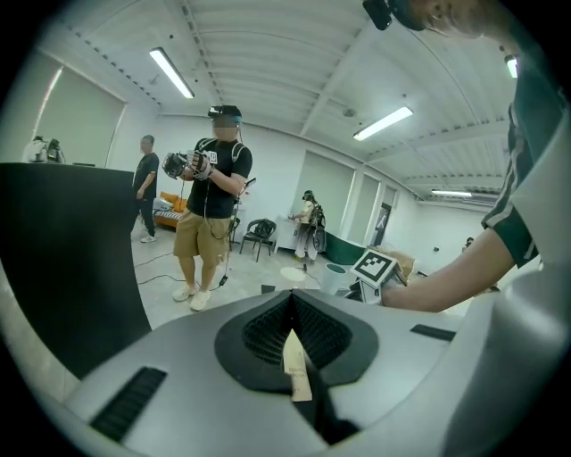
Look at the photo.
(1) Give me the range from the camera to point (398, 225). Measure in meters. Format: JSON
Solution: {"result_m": 3.928}
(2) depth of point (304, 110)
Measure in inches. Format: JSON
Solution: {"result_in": 82.1}
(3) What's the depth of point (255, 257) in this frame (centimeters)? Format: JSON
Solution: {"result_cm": 239.5}
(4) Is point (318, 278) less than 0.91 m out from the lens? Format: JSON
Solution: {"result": false}
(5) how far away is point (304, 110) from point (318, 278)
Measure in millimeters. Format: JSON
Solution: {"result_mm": 3144}
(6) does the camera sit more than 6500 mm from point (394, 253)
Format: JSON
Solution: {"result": false}
